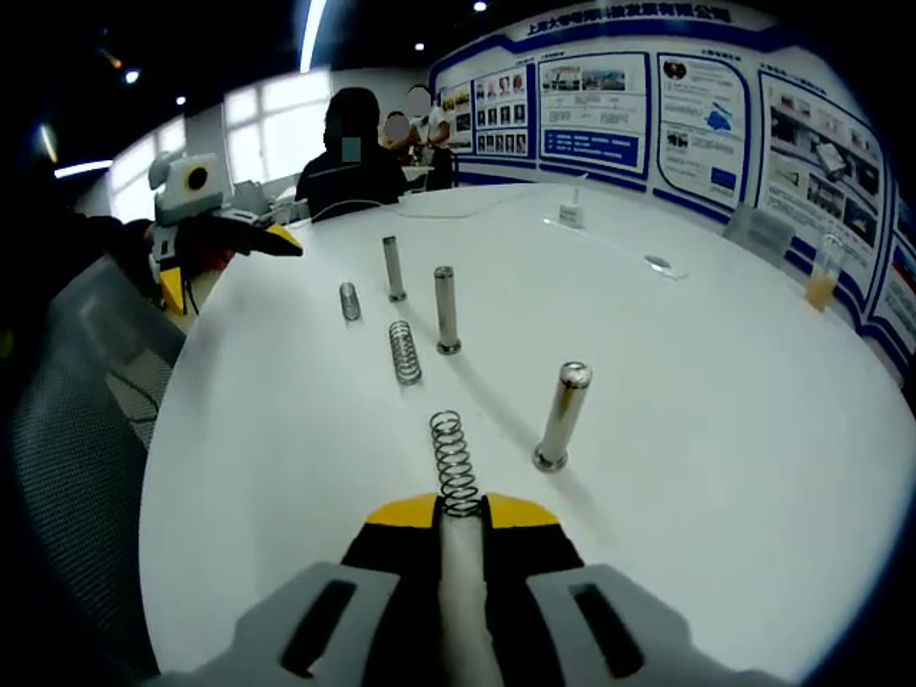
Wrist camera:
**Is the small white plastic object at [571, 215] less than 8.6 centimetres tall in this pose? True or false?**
true

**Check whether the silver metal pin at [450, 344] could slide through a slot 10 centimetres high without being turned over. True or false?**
true

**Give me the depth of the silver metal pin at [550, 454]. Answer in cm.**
12.7

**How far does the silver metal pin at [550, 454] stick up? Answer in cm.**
5.8

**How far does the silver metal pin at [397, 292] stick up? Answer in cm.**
5.6

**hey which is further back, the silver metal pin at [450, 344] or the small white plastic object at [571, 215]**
small white plastic object

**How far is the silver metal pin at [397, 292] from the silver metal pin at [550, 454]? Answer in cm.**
19.3

